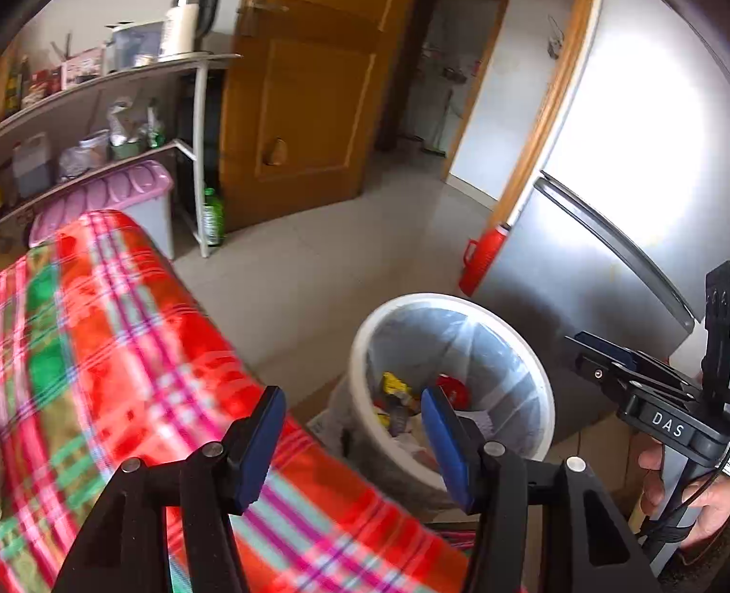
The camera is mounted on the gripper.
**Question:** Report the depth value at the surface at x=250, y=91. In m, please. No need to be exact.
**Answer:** It's about 0.79 metres away.

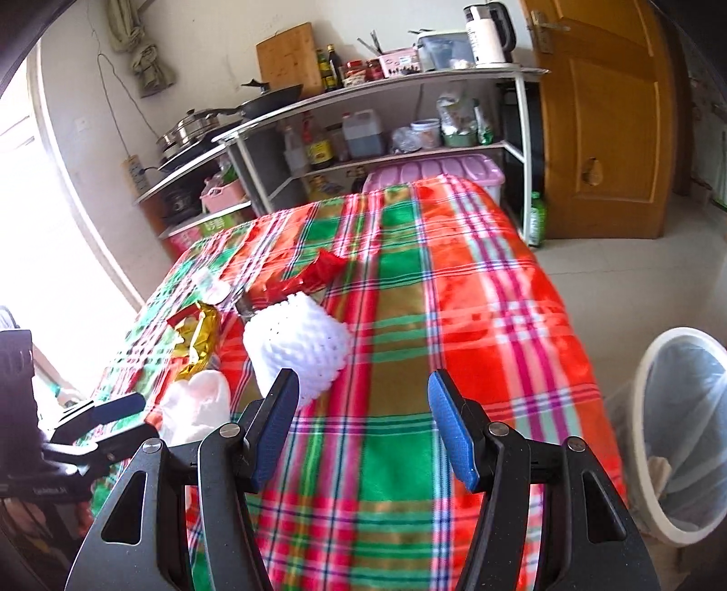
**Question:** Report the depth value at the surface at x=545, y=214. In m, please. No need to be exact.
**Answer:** It's about 0.90 metres away.

